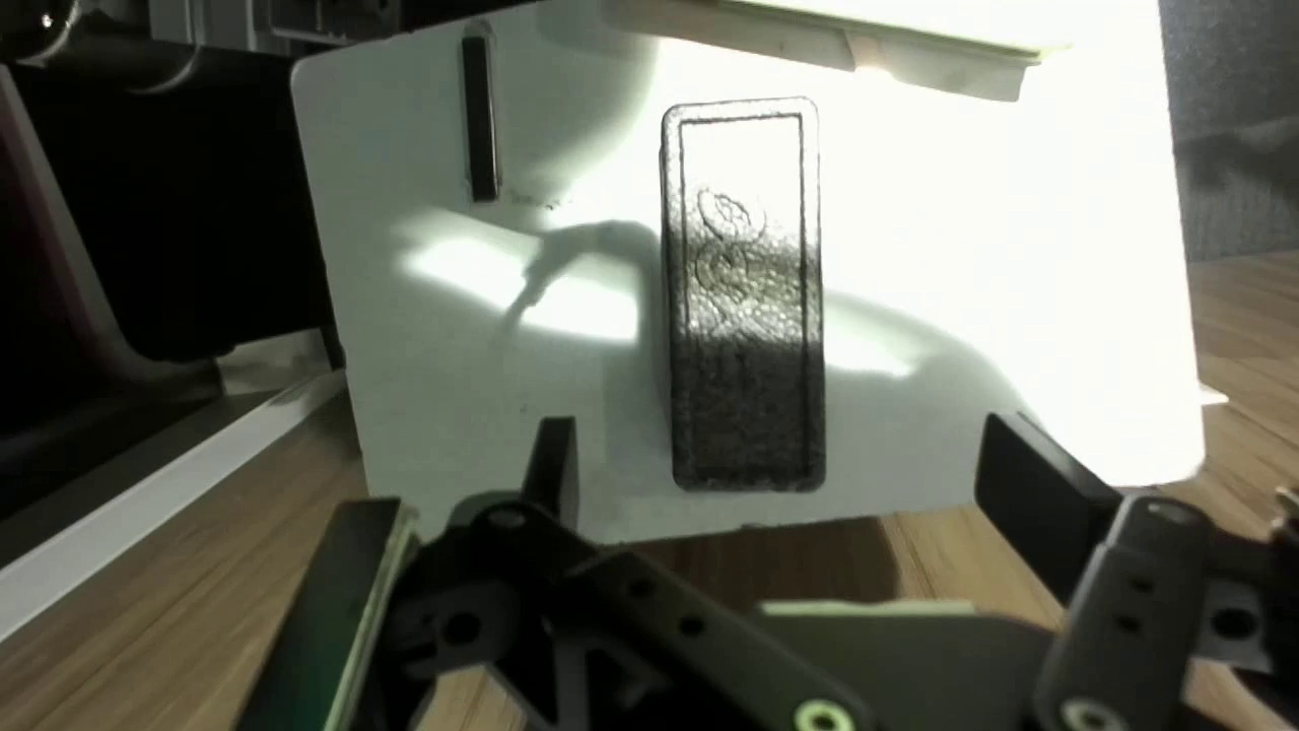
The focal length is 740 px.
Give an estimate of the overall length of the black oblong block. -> 5in
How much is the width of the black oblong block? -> 2in
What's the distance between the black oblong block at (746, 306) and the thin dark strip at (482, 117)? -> 5in
